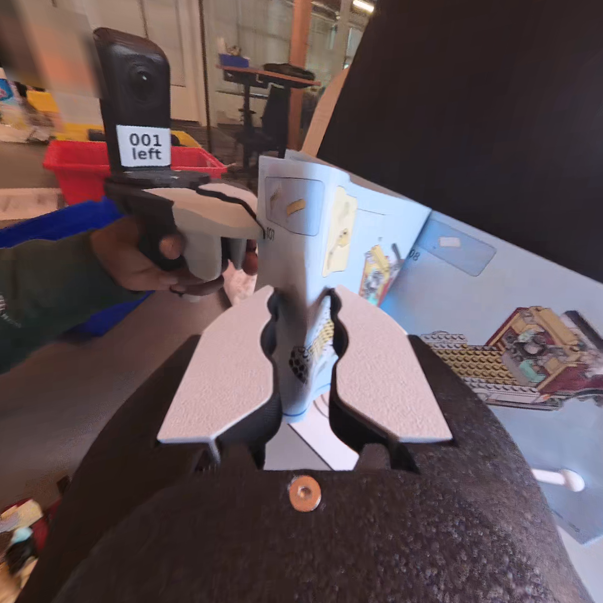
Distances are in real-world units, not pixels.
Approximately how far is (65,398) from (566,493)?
0.481 meters

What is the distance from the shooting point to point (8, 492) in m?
0.256

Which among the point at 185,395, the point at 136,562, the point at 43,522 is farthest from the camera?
the point at 43,522

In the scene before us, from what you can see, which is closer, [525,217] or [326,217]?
[326,217]

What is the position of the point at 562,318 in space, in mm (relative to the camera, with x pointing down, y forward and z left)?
(9, 142, -140)

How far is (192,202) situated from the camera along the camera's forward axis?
0.522 feet

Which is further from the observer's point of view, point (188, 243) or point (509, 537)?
point (188, 243)

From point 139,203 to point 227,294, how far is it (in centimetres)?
33.7

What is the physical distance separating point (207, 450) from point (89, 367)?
0.416 metres

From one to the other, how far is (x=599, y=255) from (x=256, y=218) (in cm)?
18.1

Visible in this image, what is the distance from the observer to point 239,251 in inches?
7.75

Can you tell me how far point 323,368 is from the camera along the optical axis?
0.163m

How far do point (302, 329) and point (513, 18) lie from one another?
225mm

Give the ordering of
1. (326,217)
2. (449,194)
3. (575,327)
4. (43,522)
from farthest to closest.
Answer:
1. (43,522)
2. (449,194)
3. (575,327)
4. (326,217)

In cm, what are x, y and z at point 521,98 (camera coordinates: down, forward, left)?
(-12.0, 15.9, -13.0)

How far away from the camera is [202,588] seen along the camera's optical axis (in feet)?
0.127

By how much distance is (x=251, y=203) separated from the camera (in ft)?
0.555

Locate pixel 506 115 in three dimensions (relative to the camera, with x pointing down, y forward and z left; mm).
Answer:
(-113, 164, -125)

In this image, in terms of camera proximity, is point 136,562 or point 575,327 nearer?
point 136,562

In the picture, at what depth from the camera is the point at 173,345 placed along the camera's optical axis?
0.421 meters

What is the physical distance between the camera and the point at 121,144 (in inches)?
8.18

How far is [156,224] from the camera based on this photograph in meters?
0.182

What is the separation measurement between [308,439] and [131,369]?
0.866 feet
